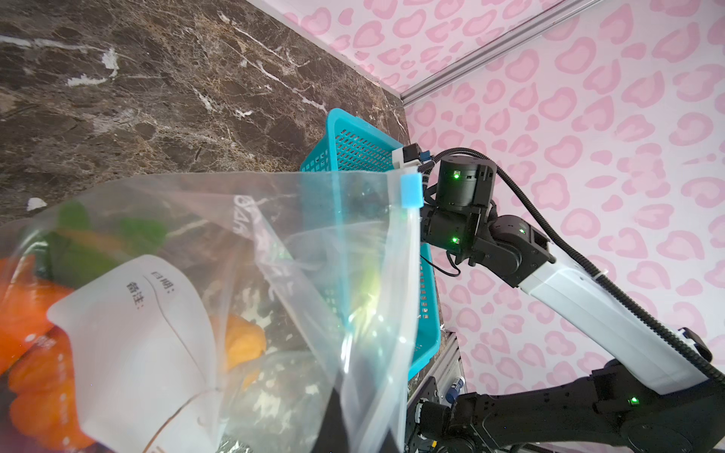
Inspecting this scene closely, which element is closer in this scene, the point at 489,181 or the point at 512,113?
the point at 489,181

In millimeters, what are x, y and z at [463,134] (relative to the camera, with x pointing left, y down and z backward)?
(-328, -254, -754)

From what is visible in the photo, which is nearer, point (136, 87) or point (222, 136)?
point (136, 87)

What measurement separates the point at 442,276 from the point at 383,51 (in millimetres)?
627

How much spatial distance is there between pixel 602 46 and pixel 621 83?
3.53 inches

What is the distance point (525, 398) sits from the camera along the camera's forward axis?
405mm

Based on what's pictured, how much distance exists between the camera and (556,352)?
669mm

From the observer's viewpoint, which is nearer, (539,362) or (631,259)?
(631,259)

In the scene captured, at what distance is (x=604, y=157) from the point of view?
58.1 cm

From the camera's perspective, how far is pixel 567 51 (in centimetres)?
59.6

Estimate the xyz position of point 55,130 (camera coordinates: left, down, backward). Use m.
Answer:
(0.245, -0.074, -0.209)

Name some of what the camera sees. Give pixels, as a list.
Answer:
- blue slider (412, 190)
- white label (129, 333)

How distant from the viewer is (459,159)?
33.3cm

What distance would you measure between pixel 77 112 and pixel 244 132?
156 mm

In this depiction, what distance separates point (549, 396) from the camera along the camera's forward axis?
38.0cm

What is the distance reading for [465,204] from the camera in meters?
0.327

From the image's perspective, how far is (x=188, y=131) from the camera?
289mm

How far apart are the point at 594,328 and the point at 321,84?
1.752ft
